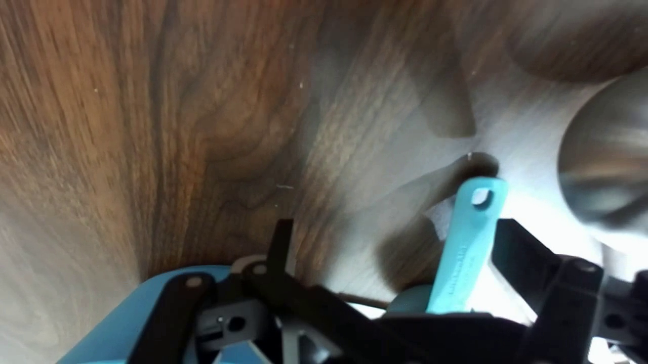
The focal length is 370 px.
Between the tabletop @ <218, 132> and the spot at <490, 57>, which is further from where the shot was taken?
[A] the spot at <490, 57> [B] the tabletop @ <218, 132>
[B]
At what distance from the camera does the spot at <485, 182> appear?
[A] 50.1cm [B] 16.2cm [C] 28.4cm
[B]
What's the distance from my viewpoint to the spot at <449, 85>?
[A] 13.2cm [B] 26.1cm
[A]
From the camera, how far is the spot at <174, 62>?
[A] 26.3cm [B] 12.5cm [C] 55.2cm [D] 116.0cm
[B]
Tell me the distance from the camera to the spot at <137, 112>.
[A] 9.8cm [B] 14.1cm
[B]
I'd like to know the distance between the spot at <137, 112> and the tabletop @ <218, 132>.
[A] 11.9cm [B] 6.0cm [C] 1.5cm [D] 3.0cm
[D]
